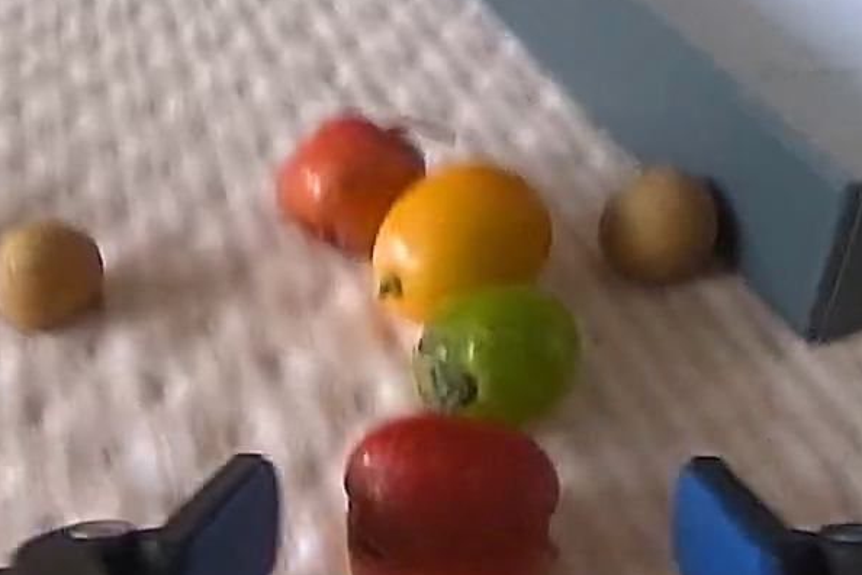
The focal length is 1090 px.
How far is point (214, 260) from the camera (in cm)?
24.4
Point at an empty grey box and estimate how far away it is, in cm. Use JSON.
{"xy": [600, 0], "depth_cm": 28.0}
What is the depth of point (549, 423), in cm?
20.8
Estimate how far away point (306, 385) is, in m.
0.21
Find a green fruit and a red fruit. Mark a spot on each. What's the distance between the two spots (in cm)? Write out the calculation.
Green fruit: at (498, 356), depth ≈ 19.1 cm
Red fruit: at (454, 516), depth ≈ 14.0 cm
Offset across the image ≈ 1.7 cm
Depth offset = 19.1 − 14.0 = 5.1 cm
Straight-line distance = √(offset across the image² + depth offset²) = √(1.7² + 5.1²) = 5.4 cm
